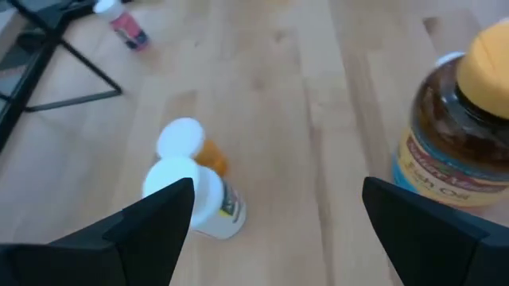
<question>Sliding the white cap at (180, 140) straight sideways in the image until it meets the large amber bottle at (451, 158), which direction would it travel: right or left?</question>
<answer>right</answer>
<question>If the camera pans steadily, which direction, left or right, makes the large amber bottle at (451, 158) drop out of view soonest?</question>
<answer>left</answer>
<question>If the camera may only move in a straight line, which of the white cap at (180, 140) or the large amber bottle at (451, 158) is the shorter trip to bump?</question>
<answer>the large amber bottle</answer>
